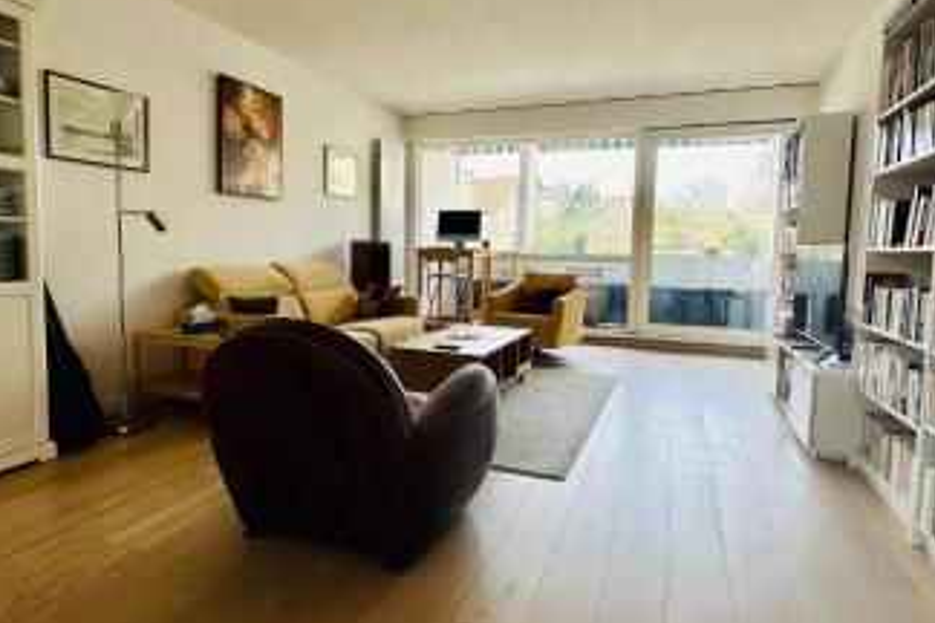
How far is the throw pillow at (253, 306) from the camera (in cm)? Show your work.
Edges: (228, 306), (277, 305)
Actual size: about 33.7 cm
Apparent size = sqrt((277 - 228)^2 + (306 - 305)^2) = 49 px
Focal length: about 570 px
Distance = focal length * actual size / apparent size = 570 * 33.7 / 49 = 392.0 cm
